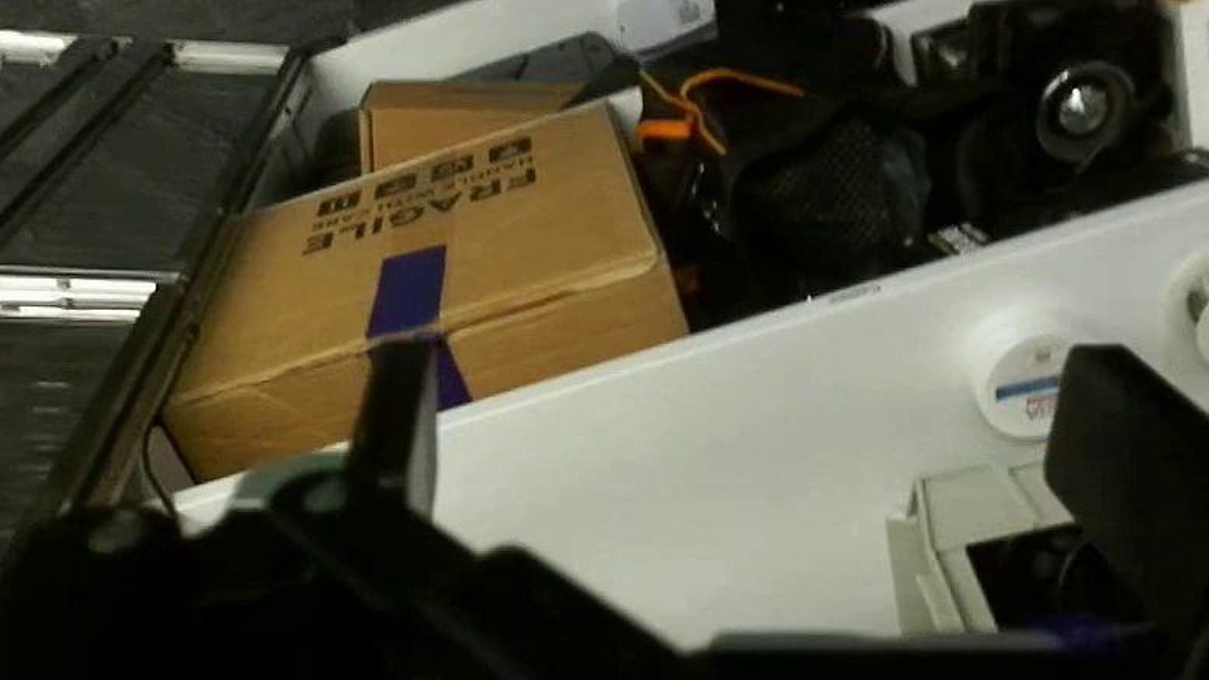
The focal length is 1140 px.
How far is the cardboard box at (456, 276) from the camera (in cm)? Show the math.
Actual span ~ 31.6 cm
Edges: (188, 359), (648, 217)
Apparent span = sqrt((648 - 188)**2 + (359 - 217)**2) = 481 px
Distance = focal length * actual span / apparent span = 1140 * 31.6 / 481 = 74.9 cm
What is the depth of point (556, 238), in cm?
73.9
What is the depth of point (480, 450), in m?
0.60
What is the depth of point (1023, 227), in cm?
73.4
